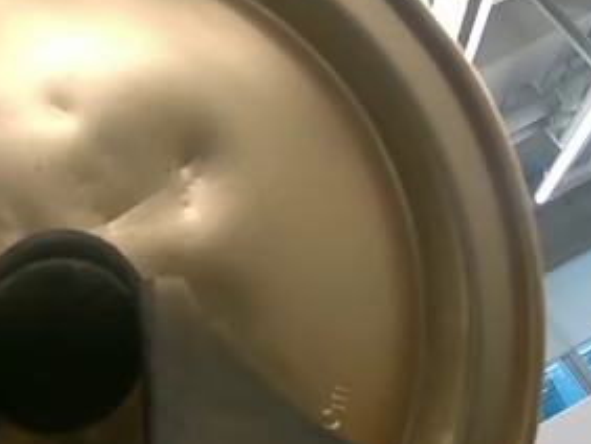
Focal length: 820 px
pixel column 55, row 325-to-pixel column 336, row 114 depth gap (centimetres) = 3.9
camera range to the black knob at column 57, row 329 (centimetres) = 11.8
pixel column 57, row 329 camera depth (centimetres) = 11.8
farthest of pixel column 556, row 68 and pixel column 34, row 359 = pixel column 556, row 68
pixel column 527, row 17 compared to pixel column 304, row 57, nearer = pixel column 304, row 57
distance from the black knob at column 57, row 329 to pixel column 304, row 57 (centimetres) = 7.1
